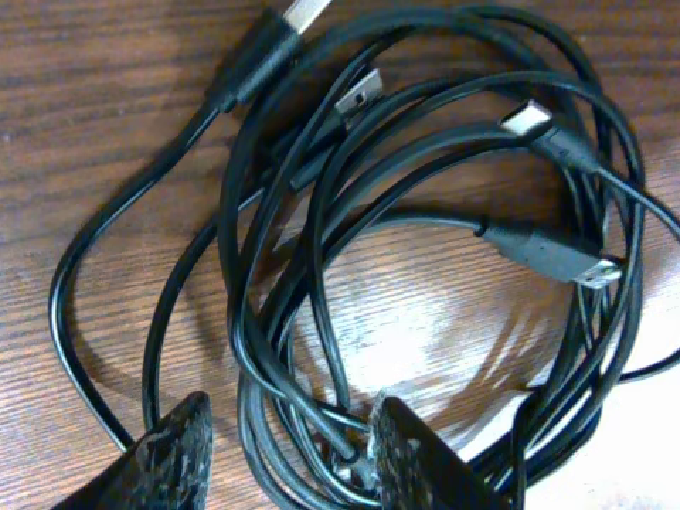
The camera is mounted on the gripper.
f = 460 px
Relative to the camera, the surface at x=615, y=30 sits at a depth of 5.3 inches.
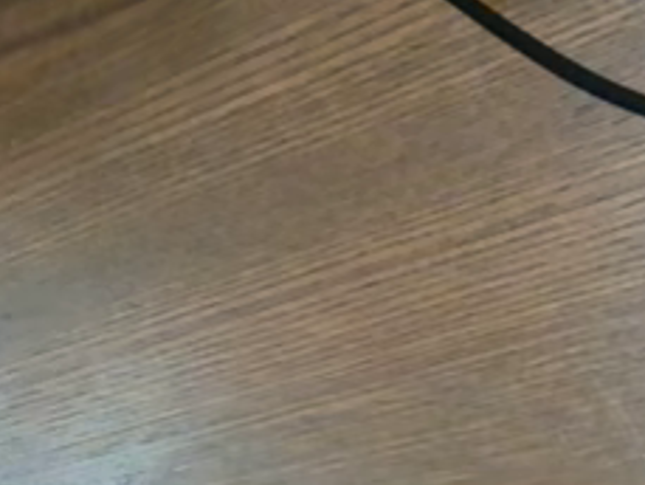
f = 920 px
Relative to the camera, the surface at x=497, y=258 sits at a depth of 7.6 inches.
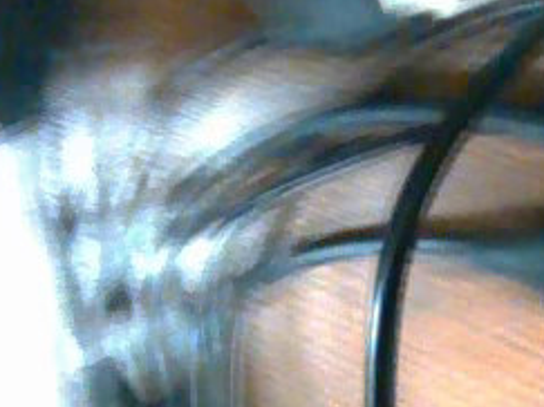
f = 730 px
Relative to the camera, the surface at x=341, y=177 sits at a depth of 4.7 inches.
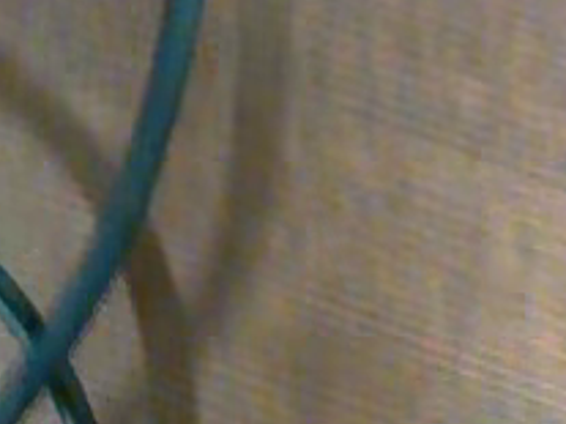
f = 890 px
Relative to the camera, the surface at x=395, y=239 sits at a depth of 3.8 inches.
